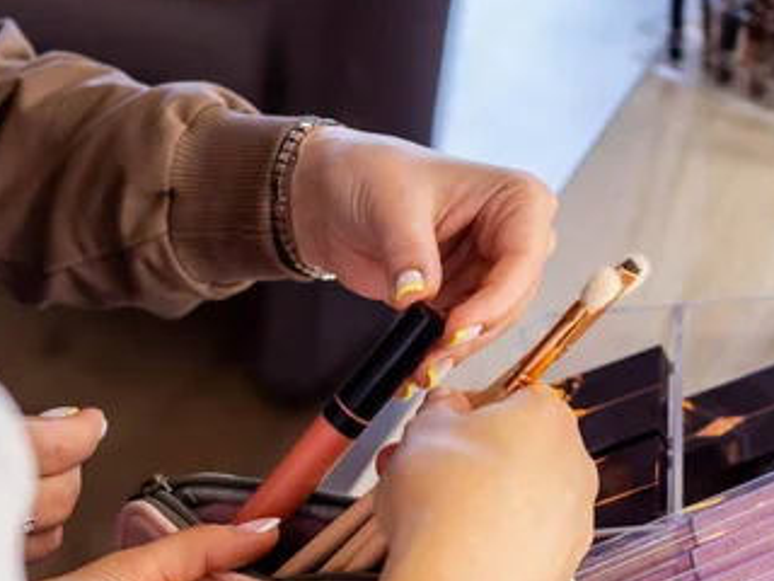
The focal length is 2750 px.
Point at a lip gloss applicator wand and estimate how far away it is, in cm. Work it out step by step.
Location: (347, 415)
Edge pixels: (240, 524), (434, 311)
Size in pixels = sqrt((434 - 240)^2 + (524 - 311)^2) = 288 px
True size ≈ 10.1 cm
Depth = focal length * true size / size in pixels = 2750 * 10.1 / 288 = 96.4 cm
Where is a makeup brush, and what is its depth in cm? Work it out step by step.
Location: (501, 388)
Edge pixels: (303, 570), (644, 257)
Size in pixels = sqrt((644 - 303)^2 + (570 - 257)^2) = 463 px
True size ≈ 15.8 cm
Depth = focal length * true size / size in pixels = 2750 * 15.8 / 463 = 93.8 cm
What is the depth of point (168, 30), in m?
1.91
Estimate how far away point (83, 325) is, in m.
2.17
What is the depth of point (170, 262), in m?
1.19
